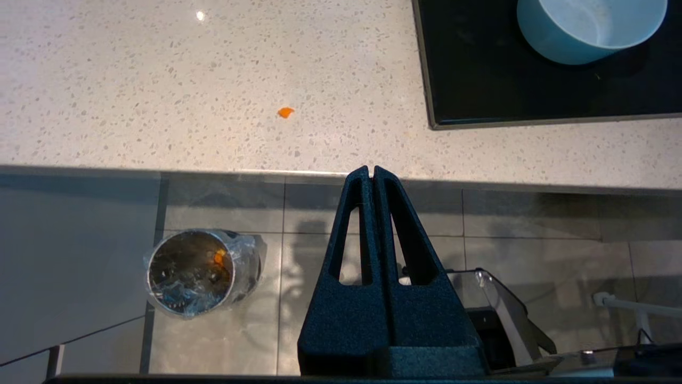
need distance the surface at (488,195) to the trash bin at pixel (199,271)
A rough figure will do. approx. 37 in
From the surface at (289,344), how far is the small orange crumb at pixel (285,111)? A rough figure will do. approx. 36 in
What's the camera depth reading for the trash bin at pixel (199,271)? A rough figure will do. approx. 34 in
From this vantage point, how far off is the small orange crumb at pixel (285,111)? A rough figure will do. approx. 12 in
Is the surface at (488,195) nearer to the camera than the surface at (648,50), or the other way round? the surface at (648,50)
More than 90 in between the camera and the surface at (651,217)? Return a boolean. false
Is the surface at (425,209) more remote from the camera than the surface at (513,17)? Return a boolean. true
Distance from the surface at (513,17) to the surface at (656,40)? A rough figure will do. approx. 6 in
